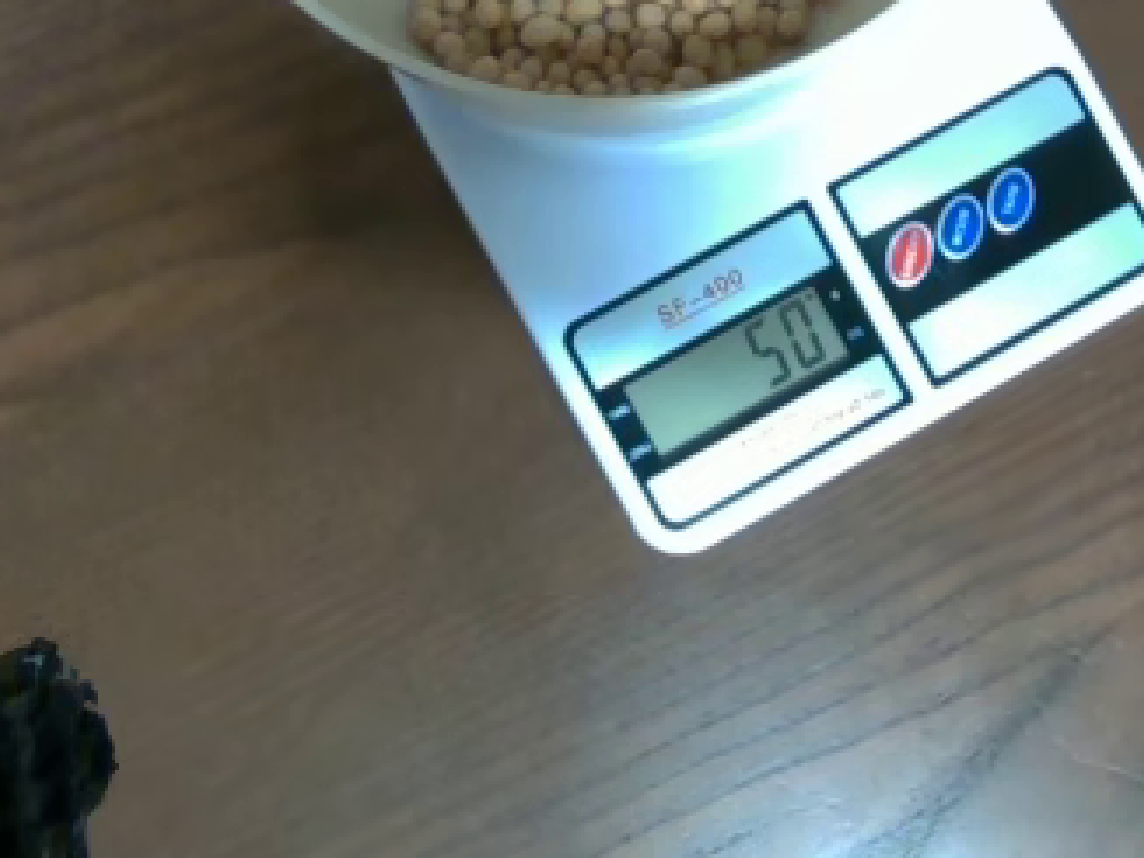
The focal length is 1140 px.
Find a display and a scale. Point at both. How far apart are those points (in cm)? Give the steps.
Display: pixel (781, 348), depth ≈ 27.2 cm
Scale: pixel (788, 278), depth ≈ 27.3 cm
Offset across the image ≈ 1.7 cm
Depth offset = 27.3 − 27.2 = 0.1 cm
Straight-line distance = √(offset across the image² + depth offset²) = √(1.7² + 0.1²) = 1.7 cm
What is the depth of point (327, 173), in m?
0.30
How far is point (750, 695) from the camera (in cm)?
27.6
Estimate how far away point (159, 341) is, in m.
0.29
